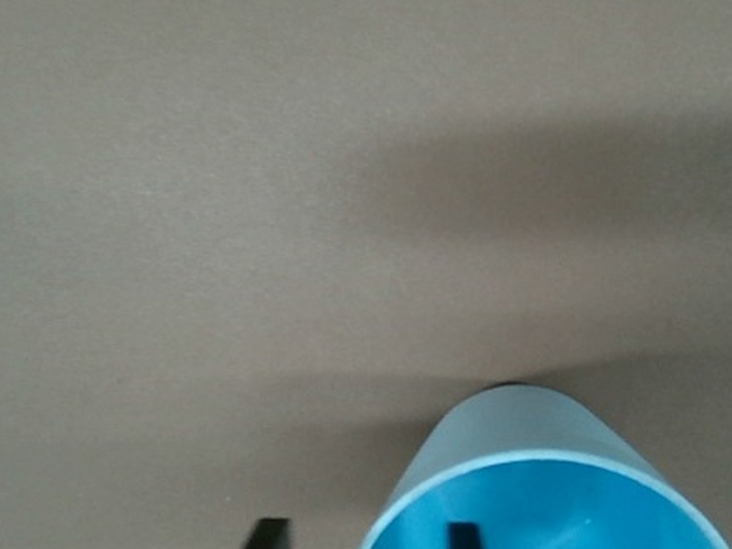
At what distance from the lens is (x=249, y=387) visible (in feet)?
0.718

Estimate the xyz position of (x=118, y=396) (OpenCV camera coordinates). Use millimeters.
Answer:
(-76, 38, 226)

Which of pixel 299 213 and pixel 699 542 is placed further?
pixel 299 213

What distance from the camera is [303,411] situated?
21.7 cm

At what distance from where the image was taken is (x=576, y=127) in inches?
7.71

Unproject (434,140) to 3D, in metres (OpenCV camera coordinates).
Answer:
(0.019, -0.037, 0.202)

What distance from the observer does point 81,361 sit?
0.226 metres

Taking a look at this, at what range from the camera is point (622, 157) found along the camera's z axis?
19.5 cm

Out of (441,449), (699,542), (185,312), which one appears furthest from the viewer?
(185,312)

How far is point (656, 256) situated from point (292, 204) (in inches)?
4.07

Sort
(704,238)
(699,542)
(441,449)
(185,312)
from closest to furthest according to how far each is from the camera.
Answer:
(699,542) → (441,449) → (704,238) → (185,312)

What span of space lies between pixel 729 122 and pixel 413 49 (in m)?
0.087

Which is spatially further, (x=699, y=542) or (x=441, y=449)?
(x=441, y=449)

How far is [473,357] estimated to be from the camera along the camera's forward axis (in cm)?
20.7

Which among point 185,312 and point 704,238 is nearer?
point 704,238

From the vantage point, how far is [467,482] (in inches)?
8.37

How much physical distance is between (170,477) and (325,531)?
2.01 inches

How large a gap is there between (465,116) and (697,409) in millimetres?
106

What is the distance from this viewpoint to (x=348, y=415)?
0.706 feet

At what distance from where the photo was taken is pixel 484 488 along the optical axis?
0.212m

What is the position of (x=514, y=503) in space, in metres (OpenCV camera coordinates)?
(0.044, 0.068, 0.211)

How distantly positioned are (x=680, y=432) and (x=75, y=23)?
20.9cm

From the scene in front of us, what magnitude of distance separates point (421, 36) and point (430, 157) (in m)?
0.033
